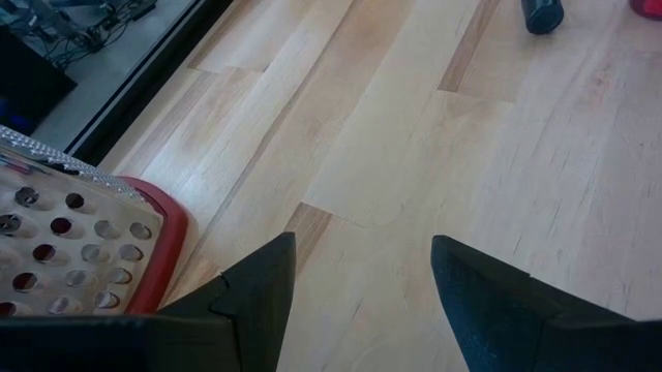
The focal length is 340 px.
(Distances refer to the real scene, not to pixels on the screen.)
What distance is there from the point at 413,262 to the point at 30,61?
264.7 cm

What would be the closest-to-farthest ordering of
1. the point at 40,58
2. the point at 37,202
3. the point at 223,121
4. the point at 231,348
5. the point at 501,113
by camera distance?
the point at 231,348
the point at 37,202
the point at 501,113
the point at 223,121
the point at 40,58

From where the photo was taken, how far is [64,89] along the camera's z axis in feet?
6.914

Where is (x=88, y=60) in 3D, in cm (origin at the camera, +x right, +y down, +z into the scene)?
(-167.2, -87.4, 225.7)

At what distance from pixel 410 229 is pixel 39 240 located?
0.542ft

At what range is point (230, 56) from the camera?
0.283m

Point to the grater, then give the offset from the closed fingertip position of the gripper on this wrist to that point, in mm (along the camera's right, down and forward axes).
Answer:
(71,243), offset (-131, 6, 44)

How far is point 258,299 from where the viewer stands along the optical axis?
0.071m

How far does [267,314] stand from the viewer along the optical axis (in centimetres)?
7.7

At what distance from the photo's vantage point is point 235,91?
0.259 m

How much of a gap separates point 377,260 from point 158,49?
0.865 feet

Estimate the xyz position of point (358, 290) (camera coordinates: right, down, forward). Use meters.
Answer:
(0.012, 0.048, 0.159)

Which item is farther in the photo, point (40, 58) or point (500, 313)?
point (40, 58)

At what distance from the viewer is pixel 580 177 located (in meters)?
0.152

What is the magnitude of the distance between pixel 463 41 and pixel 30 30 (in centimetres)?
300.6

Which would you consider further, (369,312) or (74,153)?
(74,153)

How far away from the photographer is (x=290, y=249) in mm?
96

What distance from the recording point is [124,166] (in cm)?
25.7
